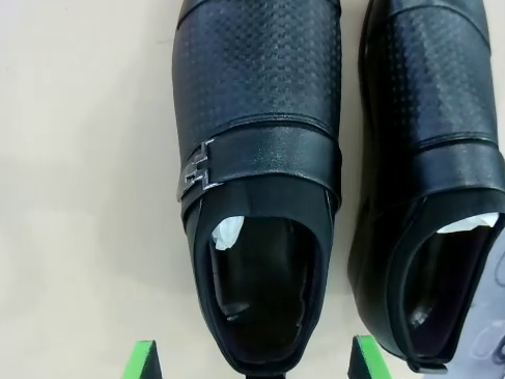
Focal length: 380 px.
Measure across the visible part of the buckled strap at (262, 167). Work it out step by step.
True size ≈ 7.1 cm
Edge pixels: (182, 169), (340, 167)
Size in pixels = sqrt((340 - 182)^2 + (169 - 167)^2) = 158 px
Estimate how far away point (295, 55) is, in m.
0.152
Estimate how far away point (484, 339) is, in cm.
159.6
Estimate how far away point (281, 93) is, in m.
0.150
